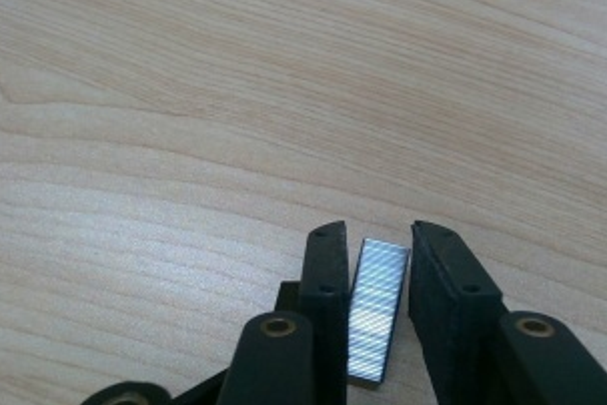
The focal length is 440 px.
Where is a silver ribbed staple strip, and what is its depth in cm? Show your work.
Location: (381, 265)
Endpoints: (359, 382), (387, 242)
Size in the image = √((387 − 359)² + (382 − 242)²) = 143 px
Real size ≈ 3.3 cm
Depth = focal length × real size / size in the image = 440 × 3.3 / 143 = 10.2 cm
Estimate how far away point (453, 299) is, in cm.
7.3
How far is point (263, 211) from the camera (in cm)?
12.7
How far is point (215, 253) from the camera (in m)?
0.122
